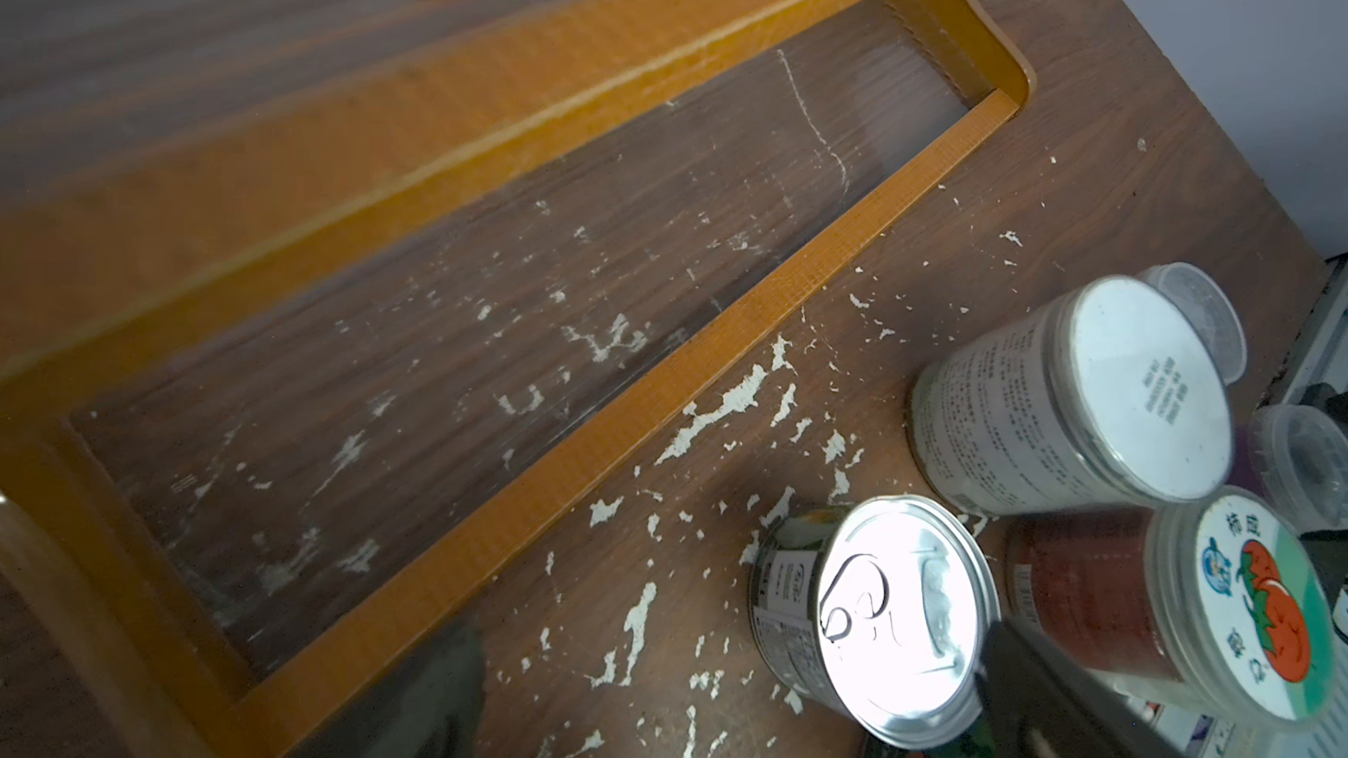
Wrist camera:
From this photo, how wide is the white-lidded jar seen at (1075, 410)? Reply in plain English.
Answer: In reality, the white-lidded jar seen at (1075, 410) is 8.0 cm wide.
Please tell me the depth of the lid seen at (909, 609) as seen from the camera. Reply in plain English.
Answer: From the viewpoint of this photo, the lid seen at (909, 609) is 18.2 cm away.
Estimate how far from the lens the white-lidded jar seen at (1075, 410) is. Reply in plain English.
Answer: The estimated depth of the white-lidded jar seen at (1075, 410) from the camera is 19.2 cm.
